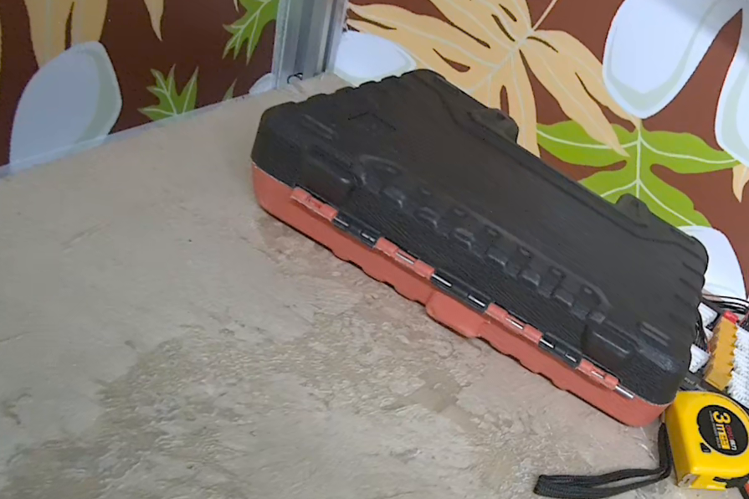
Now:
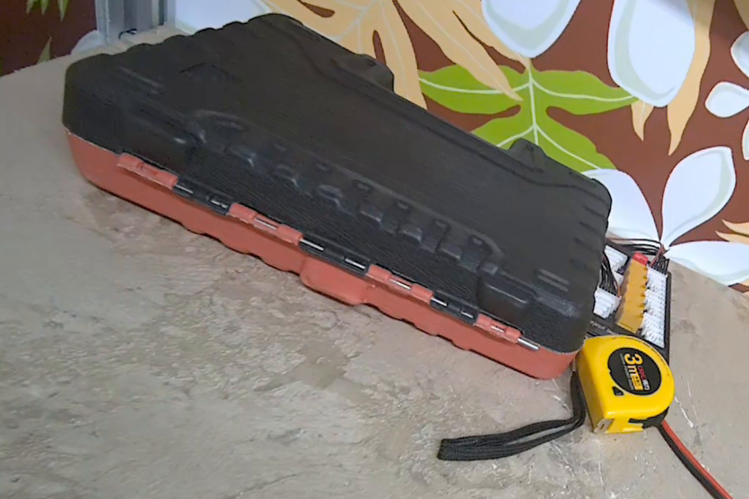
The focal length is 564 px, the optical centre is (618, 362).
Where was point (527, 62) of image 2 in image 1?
[638, 122]
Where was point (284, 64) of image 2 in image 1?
[430, 115]
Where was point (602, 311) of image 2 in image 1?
[694, 366]
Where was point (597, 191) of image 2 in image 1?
[696, 248]
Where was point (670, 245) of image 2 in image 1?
out of view
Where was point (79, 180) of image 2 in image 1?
[254, 206]
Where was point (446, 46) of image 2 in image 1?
[565, 103]
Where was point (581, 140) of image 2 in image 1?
[680, 197]
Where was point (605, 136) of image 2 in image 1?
[704, 195]
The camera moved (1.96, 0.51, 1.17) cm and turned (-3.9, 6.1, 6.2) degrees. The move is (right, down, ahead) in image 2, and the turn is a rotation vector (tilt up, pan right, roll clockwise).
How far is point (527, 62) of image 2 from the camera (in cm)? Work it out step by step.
Same point in image 1: (638, 122)
Lens distortion: small, but non-square pixels can throw off triangulation
Depth ~ 49.5 cm
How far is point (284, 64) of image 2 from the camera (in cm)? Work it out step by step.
Same point in image 1: (430, 115)
Lens distortion: small, but non-square pixels can throw off triangulation
Depth ~ 34.6 cm
